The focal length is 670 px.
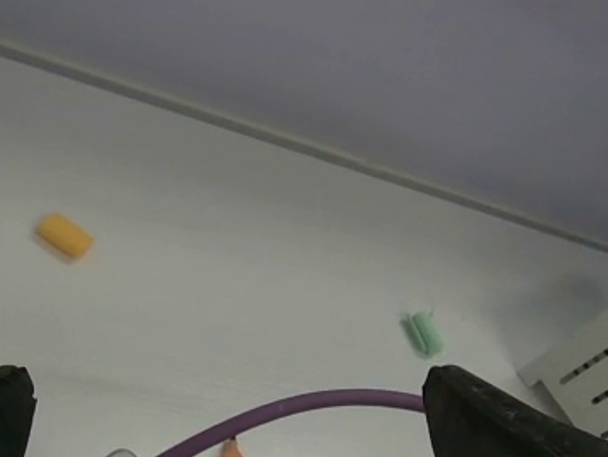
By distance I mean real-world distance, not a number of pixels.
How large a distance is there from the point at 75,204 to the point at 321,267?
239mm

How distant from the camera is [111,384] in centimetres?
46.6

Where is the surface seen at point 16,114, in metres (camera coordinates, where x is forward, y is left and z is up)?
(0.599, 0.262, 0.103)

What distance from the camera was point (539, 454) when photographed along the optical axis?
0.303 ft

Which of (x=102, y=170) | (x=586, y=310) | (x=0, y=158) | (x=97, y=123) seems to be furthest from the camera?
(x=586, y=310)

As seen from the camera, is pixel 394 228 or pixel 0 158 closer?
pixel 0 158

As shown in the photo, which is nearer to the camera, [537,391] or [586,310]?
[537,391]

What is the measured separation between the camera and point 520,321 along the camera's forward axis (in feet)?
2.448

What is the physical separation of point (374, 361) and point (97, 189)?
0.961 feet

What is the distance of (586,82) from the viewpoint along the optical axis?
2.570 feet

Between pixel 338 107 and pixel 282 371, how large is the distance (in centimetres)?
35.1

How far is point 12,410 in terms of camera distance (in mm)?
132

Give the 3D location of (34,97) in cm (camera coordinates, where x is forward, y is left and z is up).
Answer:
(62.6, 25.5, 12.3)

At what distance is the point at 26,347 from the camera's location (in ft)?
1.492

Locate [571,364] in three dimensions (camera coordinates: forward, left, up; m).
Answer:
(0.642, -0.255, -0.131)

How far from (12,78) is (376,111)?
0.392 m

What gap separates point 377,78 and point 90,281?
40.1 centimetres

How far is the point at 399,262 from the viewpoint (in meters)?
0.716

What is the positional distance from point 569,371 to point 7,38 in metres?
0.650

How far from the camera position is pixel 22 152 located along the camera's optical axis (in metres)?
0.574

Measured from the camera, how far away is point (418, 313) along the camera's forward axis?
2.142ft

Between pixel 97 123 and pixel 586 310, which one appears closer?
pixel 97 123

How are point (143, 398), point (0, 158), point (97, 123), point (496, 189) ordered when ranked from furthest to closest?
point (496, 189), point (97, 123), point (0, 158), point (143, 398)
